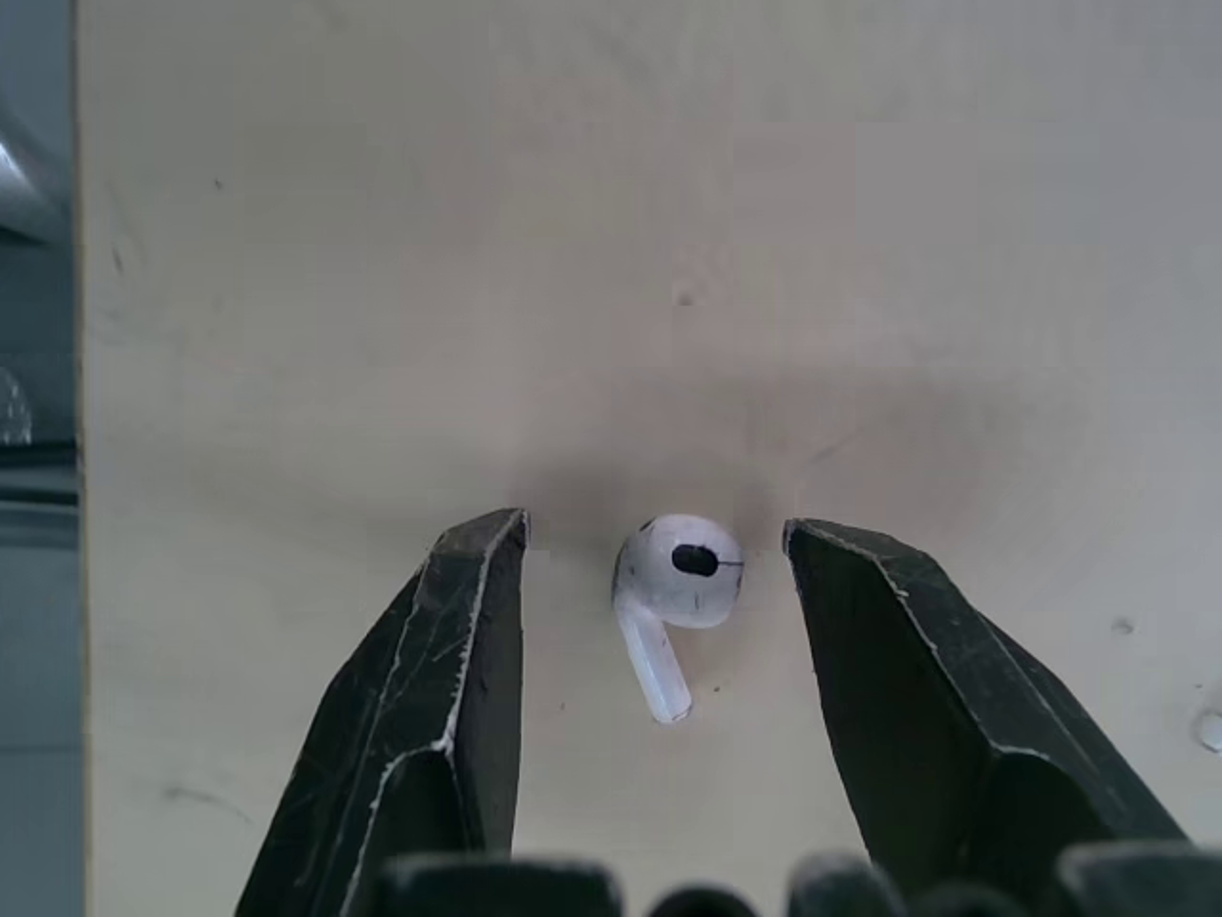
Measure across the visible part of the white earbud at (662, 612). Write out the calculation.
Physical size ≈ 2.3 cm
Opposite edges: (637, 673), (702, 517)
Size in pixels = √((702 - 637)² + (673 - 517)²) = 169 px
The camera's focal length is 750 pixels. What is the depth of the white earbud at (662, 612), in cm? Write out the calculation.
Depth = focal length · physical size / size in pixels = 750 · 2.3 / 169 = 10.2 cm
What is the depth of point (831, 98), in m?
0.091
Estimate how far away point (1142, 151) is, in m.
0.094
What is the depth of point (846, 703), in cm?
7.9
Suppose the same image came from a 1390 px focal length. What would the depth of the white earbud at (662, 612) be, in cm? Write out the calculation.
Depth = focal length · physical size / size in pixels = 1390 · 2.3 / 169 = 18.9 cm
